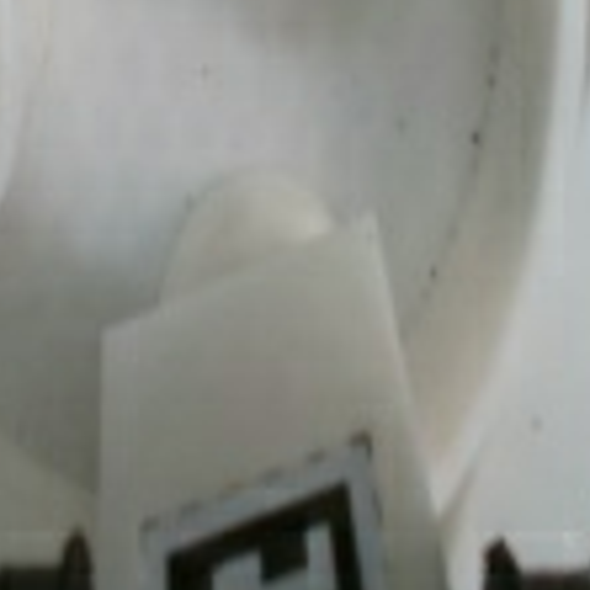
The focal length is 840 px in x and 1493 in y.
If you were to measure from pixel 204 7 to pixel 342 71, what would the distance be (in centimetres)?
2.1

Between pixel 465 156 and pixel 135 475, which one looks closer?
pixel 135 475

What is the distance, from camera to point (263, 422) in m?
0.100

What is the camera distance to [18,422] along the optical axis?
0.434 feet

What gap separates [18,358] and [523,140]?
0.255ft

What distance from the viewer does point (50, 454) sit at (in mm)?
134

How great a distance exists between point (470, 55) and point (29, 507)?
3.05 inches

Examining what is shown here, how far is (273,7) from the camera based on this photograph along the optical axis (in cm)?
12.3

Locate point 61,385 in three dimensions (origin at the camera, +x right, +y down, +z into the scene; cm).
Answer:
(-3.7, 0.8, 13.2)

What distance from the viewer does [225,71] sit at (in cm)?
12.5

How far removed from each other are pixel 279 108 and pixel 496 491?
4.4 centimetres

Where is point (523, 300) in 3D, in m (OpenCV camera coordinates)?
(0.031, 0.000, 0.117)

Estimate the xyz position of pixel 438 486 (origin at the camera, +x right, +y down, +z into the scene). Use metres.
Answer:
(0.020, 0.015, 0.121)

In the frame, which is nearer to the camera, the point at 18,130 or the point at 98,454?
the point at 18,130

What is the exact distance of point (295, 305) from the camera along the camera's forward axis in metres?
0.107

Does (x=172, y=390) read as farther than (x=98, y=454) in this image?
No

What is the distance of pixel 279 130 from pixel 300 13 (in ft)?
0.035

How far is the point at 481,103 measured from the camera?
4.92 inches

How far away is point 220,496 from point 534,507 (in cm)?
5.3

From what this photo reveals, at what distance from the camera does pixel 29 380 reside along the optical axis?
131 mm

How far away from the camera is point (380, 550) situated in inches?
2.93
